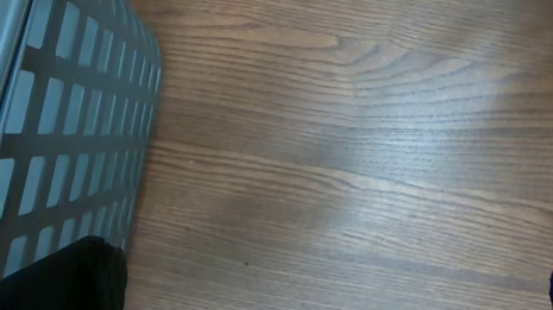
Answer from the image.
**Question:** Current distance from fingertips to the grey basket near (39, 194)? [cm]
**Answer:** 17.3 cm

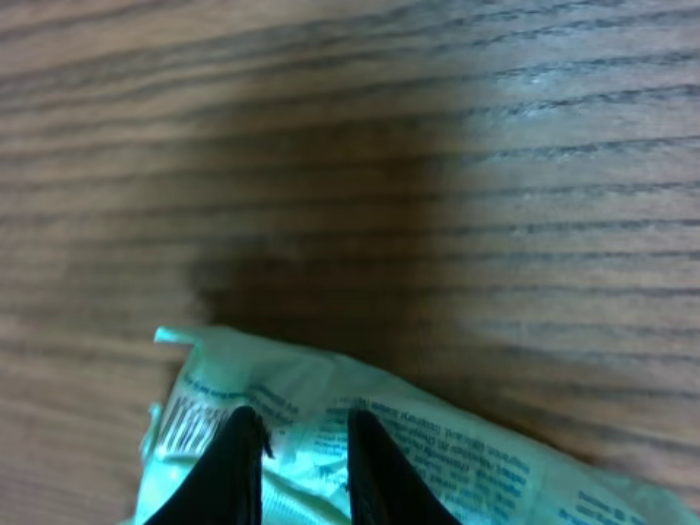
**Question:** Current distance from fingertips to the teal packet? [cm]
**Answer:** 4.0 cm

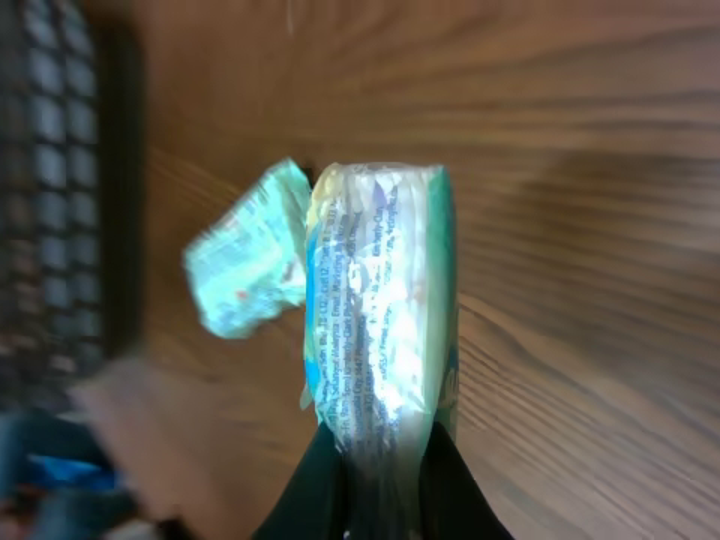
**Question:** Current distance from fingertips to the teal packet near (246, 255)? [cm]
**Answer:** 22.5 cm

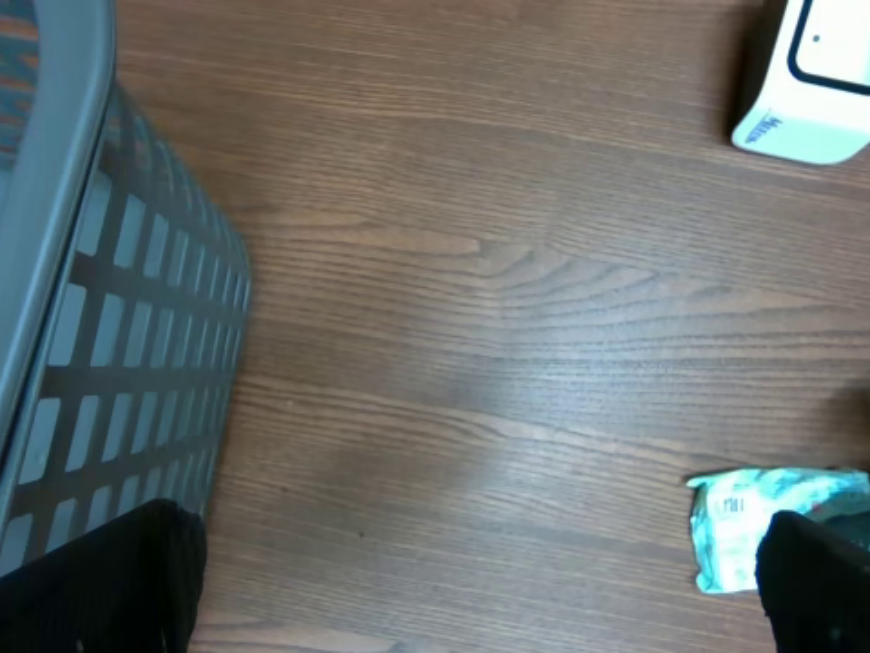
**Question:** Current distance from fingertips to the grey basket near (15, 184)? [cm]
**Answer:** 13.4 cm

